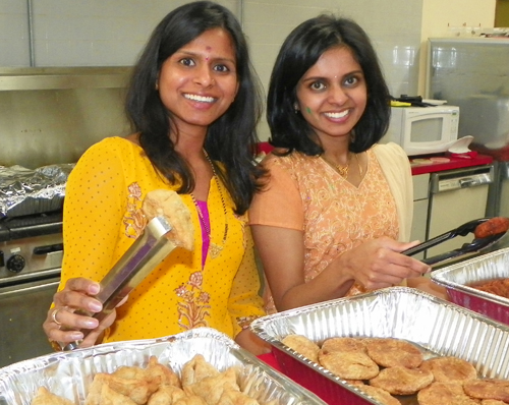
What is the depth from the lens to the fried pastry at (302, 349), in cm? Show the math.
Edges: (282, 339), (318, 359)
Real size across the line of sight ≈ 7.6 cm
Size in the image = sqrt((318 - 282)^2 + (359 - 339)^2) = 41 px
Focal length ≈ 640 px
Depth = focal length * real size / size in the image = 640 * 7.6 / 41 = 118.6 cm
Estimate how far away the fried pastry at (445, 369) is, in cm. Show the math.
Edges: (421, 368), (475, 369)
Real size across the line of sight ≈ 9.9 cm
Size in the image = sqrt((475 - 421)^2 + (369 - 368)^2) = 54 px
Depth = focal length * real size / size in the image = 640 * 9.9 / 54 = 117.3 cm
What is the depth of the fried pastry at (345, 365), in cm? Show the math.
Edges: (321, 365), (377, 365)
Real size across the line of sight ≈ 9.8 cm
Size in the image = 377 - 321 = 56 px
Depth = focal length * real size / size in the image = 640 * 9.8 / 56 = 112.0 cm
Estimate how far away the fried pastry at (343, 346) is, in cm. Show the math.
Edges: (321, 345), (365, 345)
Real size across the line of sight ≈ 8.4 cm
Size in the image = 365 - 321 = 44 px
Depth = focal length * real size / size in the image = 640 * 8.4 / 44 = 122.2 cm
